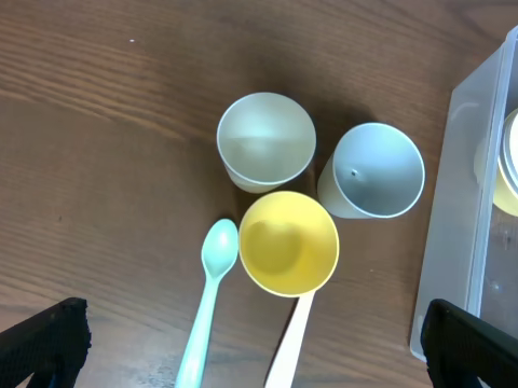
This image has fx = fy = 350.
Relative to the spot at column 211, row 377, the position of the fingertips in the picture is higher.
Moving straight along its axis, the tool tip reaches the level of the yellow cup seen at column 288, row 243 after 8.3in.
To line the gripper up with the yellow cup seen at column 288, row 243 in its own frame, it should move 1.5in right and 4.6in down.
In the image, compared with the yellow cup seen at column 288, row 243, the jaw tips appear lower.
